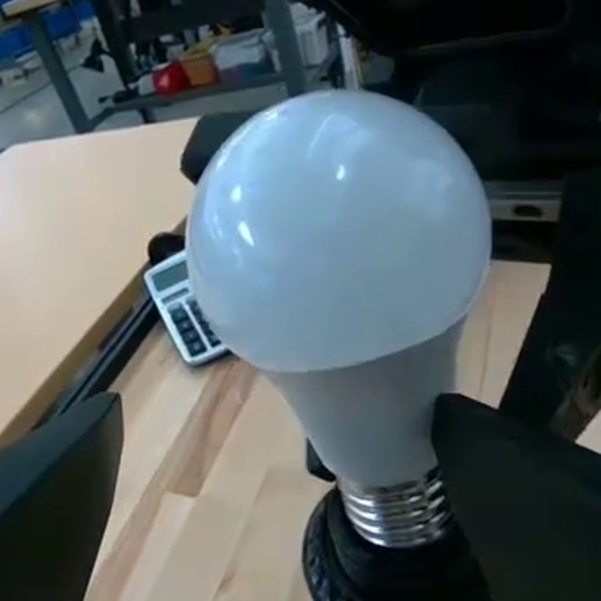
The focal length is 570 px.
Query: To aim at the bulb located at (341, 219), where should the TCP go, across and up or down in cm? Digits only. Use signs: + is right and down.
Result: (0.8, -4.0)
